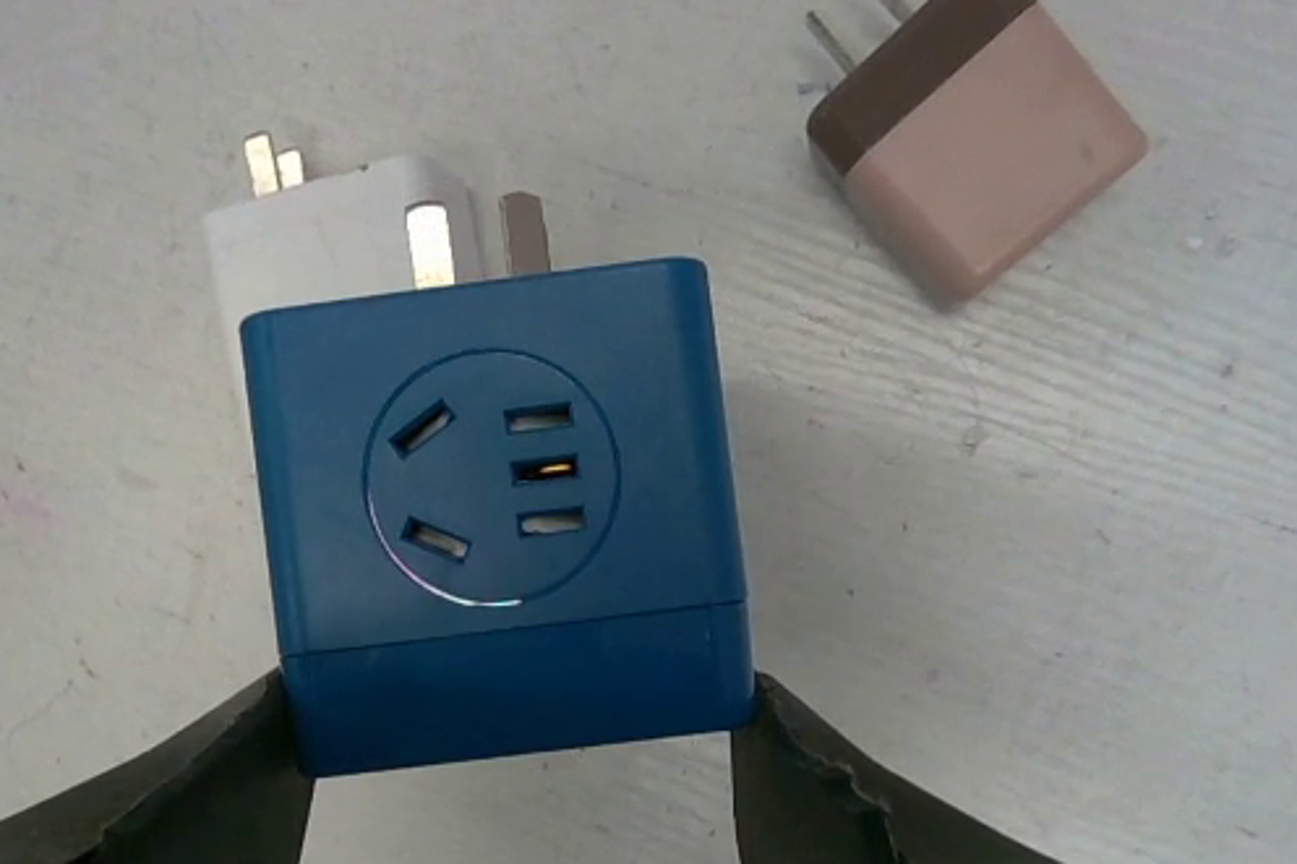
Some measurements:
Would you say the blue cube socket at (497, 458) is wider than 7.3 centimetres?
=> No.
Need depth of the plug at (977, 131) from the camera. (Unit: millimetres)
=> 174 millimetres.
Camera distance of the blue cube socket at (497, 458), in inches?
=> 4.9 inches.
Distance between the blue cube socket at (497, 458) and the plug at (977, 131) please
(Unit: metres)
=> 0.112 metres.
